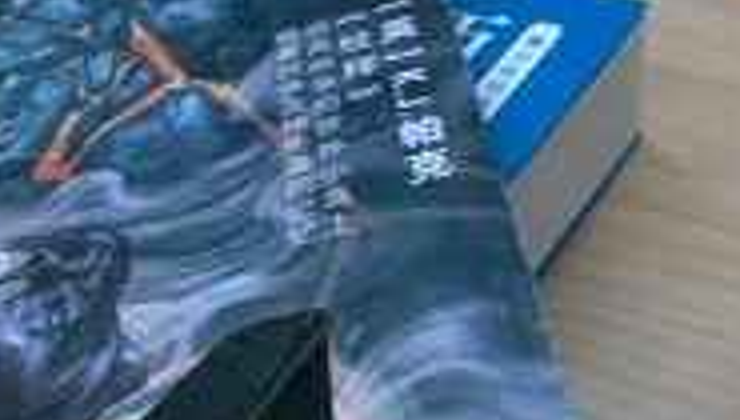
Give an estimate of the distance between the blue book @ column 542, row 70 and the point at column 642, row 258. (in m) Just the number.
0.048
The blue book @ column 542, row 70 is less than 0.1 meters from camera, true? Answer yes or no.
No.
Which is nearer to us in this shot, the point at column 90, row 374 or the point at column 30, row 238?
point at column 90, row 374
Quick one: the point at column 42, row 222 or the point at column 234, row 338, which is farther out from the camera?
point at column 42, row 222
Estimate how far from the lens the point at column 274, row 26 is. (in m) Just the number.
0.192
